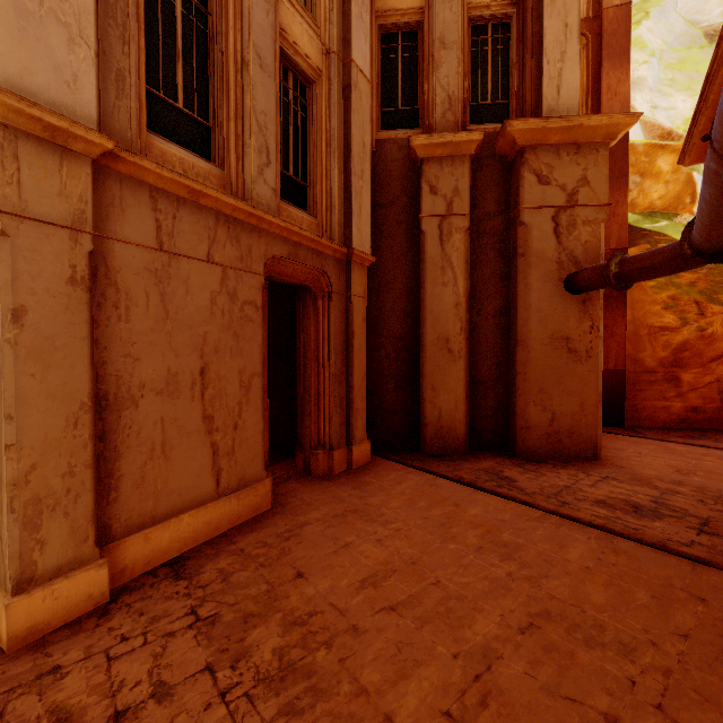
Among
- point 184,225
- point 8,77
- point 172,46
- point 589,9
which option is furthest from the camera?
point 589,9

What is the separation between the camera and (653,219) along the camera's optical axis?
14.1 m

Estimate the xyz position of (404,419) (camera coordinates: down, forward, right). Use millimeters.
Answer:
(1489, 9250, 1113)

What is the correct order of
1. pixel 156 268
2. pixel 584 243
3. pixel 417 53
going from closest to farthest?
pixel 156 268 → pixel 584 243 → pixel 417 53

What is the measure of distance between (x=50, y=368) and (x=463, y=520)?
5.32m

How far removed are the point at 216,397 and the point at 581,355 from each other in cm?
774

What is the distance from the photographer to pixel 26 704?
2572mm

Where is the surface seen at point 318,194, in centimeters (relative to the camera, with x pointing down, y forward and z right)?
(-335, 726, -87)

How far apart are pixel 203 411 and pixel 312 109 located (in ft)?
20.6

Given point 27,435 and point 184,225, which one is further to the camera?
point 184,225

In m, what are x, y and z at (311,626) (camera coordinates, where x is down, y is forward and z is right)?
(2.41, 3.29, -0.46)

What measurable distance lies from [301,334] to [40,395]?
4570 millimetres

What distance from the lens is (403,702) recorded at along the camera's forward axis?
8.46 ft

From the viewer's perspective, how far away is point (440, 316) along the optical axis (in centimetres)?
874

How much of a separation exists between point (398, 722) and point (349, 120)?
8.96 m

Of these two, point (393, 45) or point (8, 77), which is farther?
point (393, 45)

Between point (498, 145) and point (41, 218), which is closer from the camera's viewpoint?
point (41, 218)

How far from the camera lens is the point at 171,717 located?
247 centimetres

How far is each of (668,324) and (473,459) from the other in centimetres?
879

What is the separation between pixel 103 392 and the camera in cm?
378

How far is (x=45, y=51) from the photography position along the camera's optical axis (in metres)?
3.16

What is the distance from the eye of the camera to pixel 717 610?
3477mm

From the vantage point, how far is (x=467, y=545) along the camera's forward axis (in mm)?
4668
